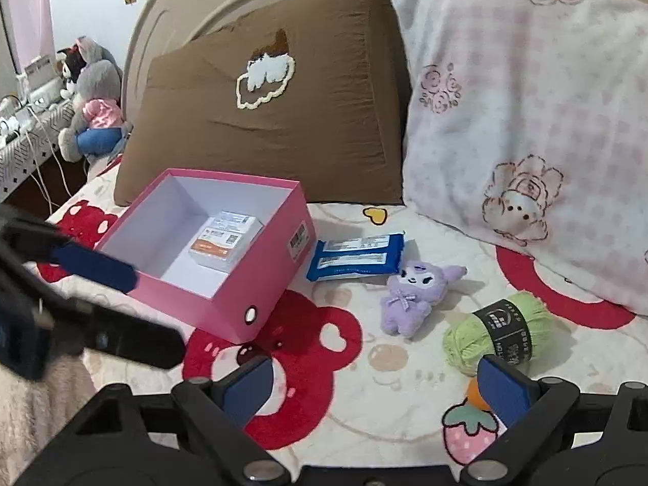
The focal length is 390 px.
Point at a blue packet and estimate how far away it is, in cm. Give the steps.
Location: (358, 257)
Endpoints: (310, 261), (402, 253)
Span in pixels = √((402 - 310)² + (261 - 253)²) = 92 px
Physical span ≈ 11.9 cm
Depth = focal length · physical span / span in pixels = 390 · 11.9 / 92 = 50.4 cm
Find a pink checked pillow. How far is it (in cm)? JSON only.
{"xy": [580, 147], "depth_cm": 38.5}
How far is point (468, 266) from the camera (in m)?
0.494
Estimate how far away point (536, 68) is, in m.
0.363
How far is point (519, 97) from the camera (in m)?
0.393
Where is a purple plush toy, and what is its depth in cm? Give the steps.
Location: (414, 297)
Endpoints: (382, 330), (435, 265)
Span in pixels = √((435 - 382)² + (330 - 265)²) = 84 px
Physical span ≈ 9.9 cm
Depth = focal length · physical span / span in pixels = 390 · 9.9 / 84 = 46.0 cm
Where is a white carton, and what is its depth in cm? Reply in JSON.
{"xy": [225, 237], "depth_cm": 53.5}
